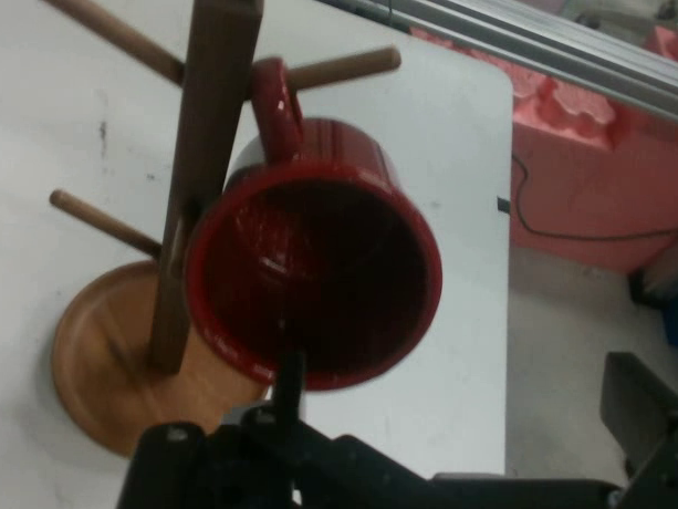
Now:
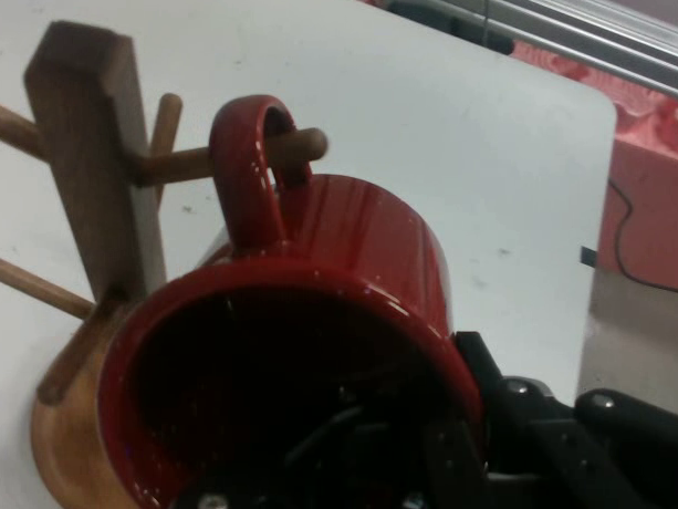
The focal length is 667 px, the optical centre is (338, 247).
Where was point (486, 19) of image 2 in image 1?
[390, 10]
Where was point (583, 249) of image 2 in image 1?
[498, 199]
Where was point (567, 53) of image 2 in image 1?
[460, 39]
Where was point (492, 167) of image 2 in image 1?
[416, 134]
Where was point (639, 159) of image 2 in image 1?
[525, 136]
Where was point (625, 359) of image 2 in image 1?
[523, 318]
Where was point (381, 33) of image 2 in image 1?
[305, 18]
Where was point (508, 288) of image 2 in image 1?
[441, 235]
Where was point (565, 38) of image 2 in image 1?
[459, 26]
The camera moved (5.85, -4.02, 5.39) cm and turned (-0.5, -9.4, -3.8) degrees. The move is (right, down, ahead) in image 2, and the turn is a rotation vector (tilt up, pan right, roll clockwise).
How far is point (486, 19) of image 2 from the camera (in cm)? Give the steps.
Match in image 1: (390, 10)
Lens distortion: small
Corrected for the turn = (390, 10) rotated by (0.5, 9.4, 3.8) degrees = (519, 4)
Parallax in x = 519 − 486 = 33 px
Pixels from centre = 519 − 338 = 181 px
Depth = (focal length × move right − pixels from centre × move ahead) ÷ parallax = (667 × 5.85 − 181 × 5.39) ÷ 33 = (3901.95 − 975.59) ÷ 33 = 2926.36 ÷ 33 = 88.7 cm
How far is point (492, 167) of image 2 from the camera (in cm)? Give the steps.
Match in image 1: (416, 134)
Lens distortion: small
Corrected for the turn = (416, 134) rotated by (0.5, 9.4, 3.8) degrees = (538, 133)
Parallax in x = 538 − 492 = 46 px
Pixels from centre = 538 − 338 = 200 px
Depth = (focal length × move right − pixels from centre × move ahead) ÷ parallax = (667 × 5.85 − 200 × 5.39) ÷ 46 = (3901.95 − 1078) ÷ 46 = 2823.95 ÷ 46 = 61.4 cm
